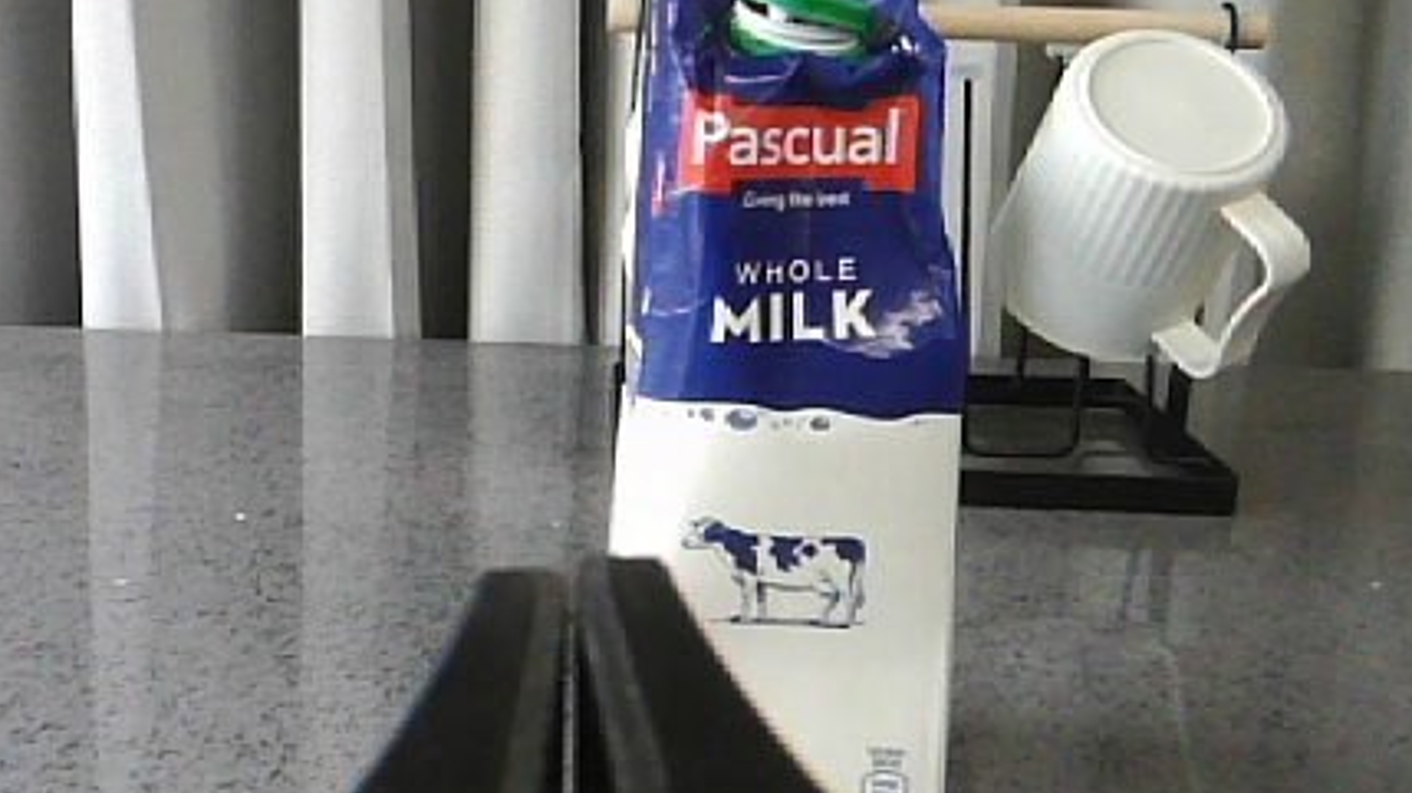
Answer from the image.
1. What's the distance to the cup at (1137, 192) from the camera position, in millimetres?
534
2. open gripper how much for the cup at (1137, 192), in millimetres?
96
